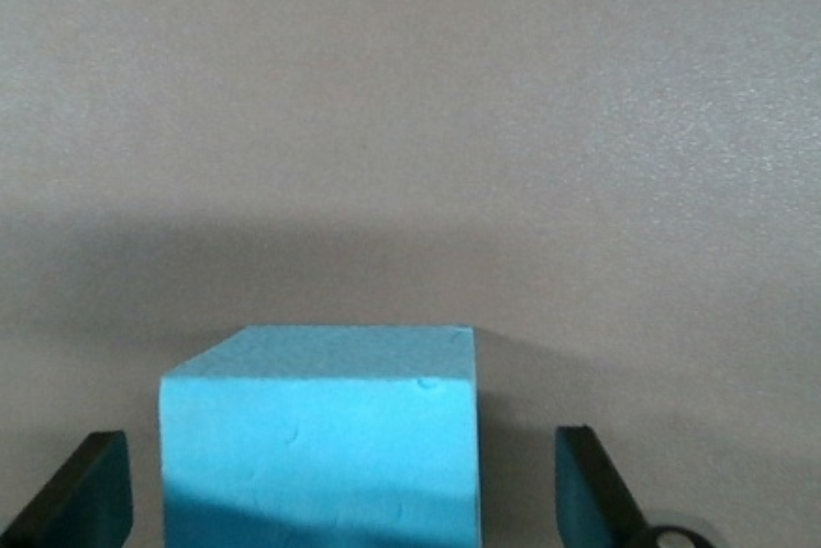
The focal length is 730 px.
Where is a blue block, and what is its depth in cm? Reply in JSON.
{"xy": [322, 444], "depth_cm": 13.1}
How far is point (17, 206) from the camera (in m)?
0.199
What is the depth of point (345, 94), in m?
0.189
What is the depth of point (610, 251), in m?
0.180
